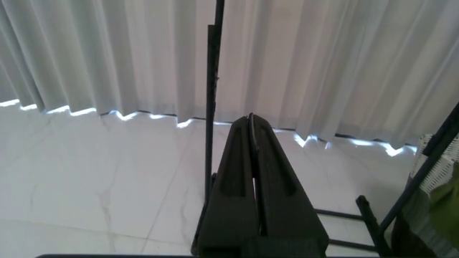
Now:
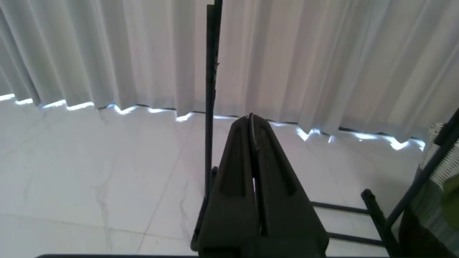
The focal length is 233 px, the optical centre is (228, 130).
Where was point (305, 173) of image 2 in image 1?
[302, 179]
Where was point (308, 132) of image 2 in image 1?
[305, 139]
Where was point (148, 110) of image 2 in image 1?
[149, 116]
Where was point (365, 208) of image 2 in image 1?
[359, 214]
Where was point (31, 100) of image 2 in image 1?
[35, 106]
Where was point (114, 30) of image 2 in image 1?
[117, 39]
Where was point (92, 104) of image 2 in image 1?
[94, 110]
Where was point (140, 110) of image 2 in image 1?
[142, 116]
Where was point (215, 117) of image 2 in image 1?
[215, 123]
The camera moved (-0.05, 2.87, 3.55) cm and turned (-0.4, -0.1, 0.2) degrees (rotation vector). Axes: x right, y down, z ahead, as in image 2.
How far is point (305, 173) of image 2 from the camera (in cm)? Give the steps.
In image 1: (302, 179)
Lens distortion: small
With the camera's turn undone = (302, 179) rotated by (0.4, 0.1, -0.2) degrees = (303, 177)
Shift in y = 177 - 173 = 4 px, too small to triangulate
Estimated depth ~ 118.6 cm
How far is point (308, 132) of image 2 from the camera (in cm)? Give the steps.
In image 1: (305, 139)
Lens distortion: small
With the camera's turn undone = (305, 139) rotated by (0.4, 0.1, -0.2) degrees = (305, 137)
Shift in y = 137 - 132 = 5 px, too small to triangulate
Estimated depth ~ 145.2 cm
